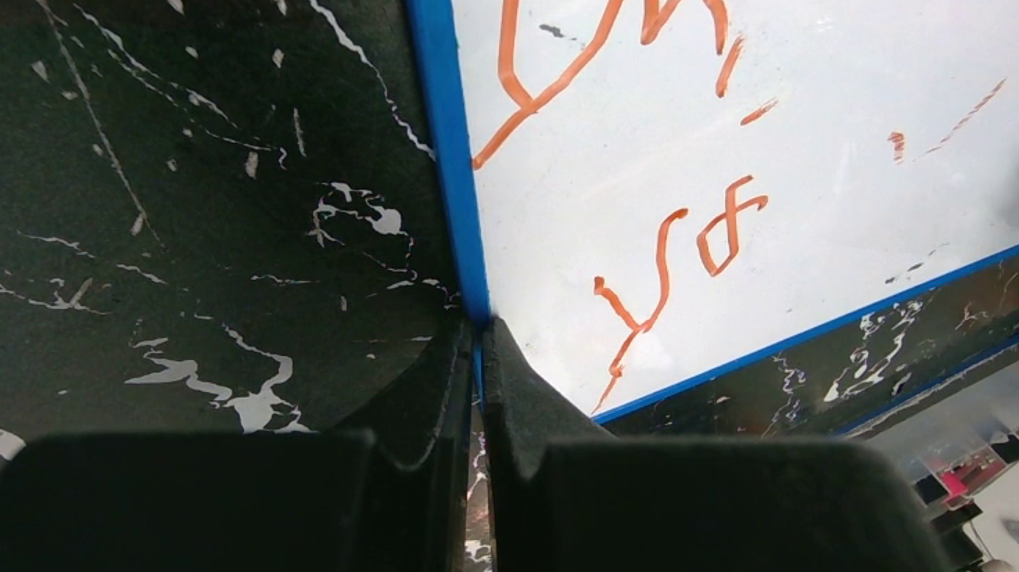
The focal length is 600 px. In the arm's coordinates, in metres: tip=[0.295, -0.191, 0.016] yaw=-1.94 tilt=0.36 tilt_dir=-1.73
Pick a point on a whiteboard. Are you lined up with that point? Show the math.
Whiteboard: pixel (851, 82)
Where the gripper would land: (474, 321)
Error right in the picture ≈ 0.090 m
Error up in the picture ≈ 0.051 m
Picture right, in the arm's axes = (cos(yaw), sin(yaw)) = (cos(-1.94), sin(-1.94)) = (-0.361, -0.933)
Picture up, in the arm's axes = (-sin(yaw), cos(yaw)) = (0.933, -0.361)
Move = error right × picture right + error up × picture up = 0.090 × (-0.361, -0.933) + 0.051 × (0.933, -0.361) = (0.015, -0.102) m
Target = tip + move = (0.295, -0.191) + (0.015, -0.102) = (0.310, -0.293) m
Length of the move = √(0.015² + (-0.102)²) = 0.103 m
Lined up (within 0.02 m)? 0.103 ≥ 0.02, so no
